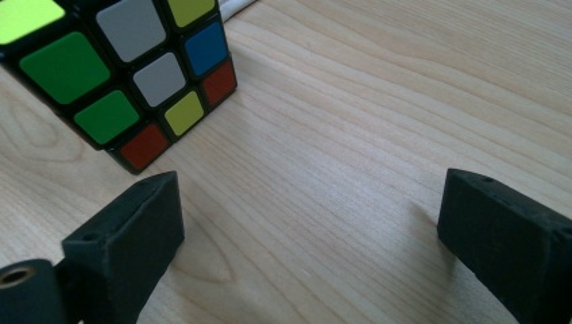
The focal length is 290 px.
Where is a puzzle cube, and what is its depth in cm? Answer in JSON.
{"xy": [115, 66], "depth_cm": 8.1}
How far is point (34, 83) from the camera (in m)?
0.069
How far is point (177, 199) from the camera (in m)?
0.082
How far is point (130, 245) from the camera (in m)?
0.060
